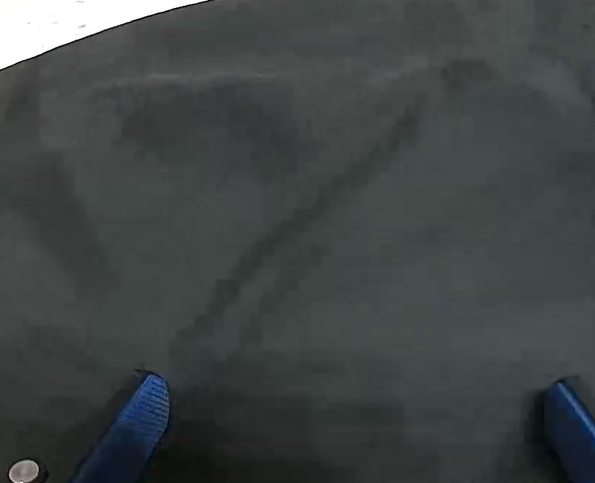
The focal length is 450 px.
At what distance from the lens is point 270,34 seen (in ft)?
0.654

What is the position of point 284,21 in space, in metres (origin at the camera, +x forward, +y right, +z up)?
(0.203, -0.009, 0.108)

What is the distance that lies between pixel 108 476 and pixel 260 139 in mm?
126

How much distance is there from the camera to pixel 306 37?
19.9 centimetres

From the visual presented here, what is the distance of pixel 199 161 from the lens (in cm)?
16.5

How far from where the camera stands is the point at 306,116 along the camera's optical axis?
16.9 centimetres

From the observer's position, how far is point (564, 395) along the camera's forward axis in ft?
0.313

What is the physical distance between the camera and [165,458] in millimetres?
115

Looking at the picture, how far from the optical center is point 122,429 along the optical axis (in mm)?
90

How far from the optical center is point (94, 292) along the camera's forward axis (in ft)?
0.457

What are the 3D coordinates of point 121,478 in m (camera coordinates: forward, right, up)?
(0.086, -0.041, -0.052)

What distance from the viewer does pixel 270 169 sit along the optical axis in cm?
16.1

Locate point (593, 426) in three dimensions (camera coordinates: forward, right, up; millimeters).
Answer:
(80, 66, -42)
